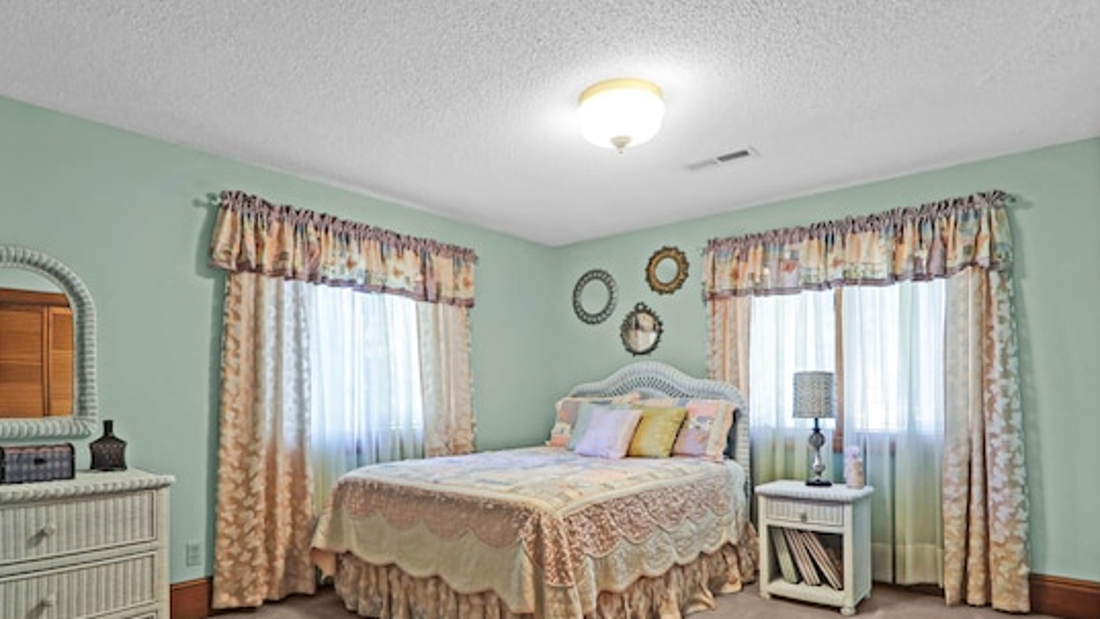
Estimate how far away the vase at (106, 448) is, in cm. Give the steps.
Edges: (108, 419), (108, 471)
True span ≈ 23.4 cm
Span in pixels = 471 - 419 = 52 px
Focal length ≈ 660 px
Distance = focal length · true span / span in pixels = 660 · 23.4 / 52 = 297.0 cm
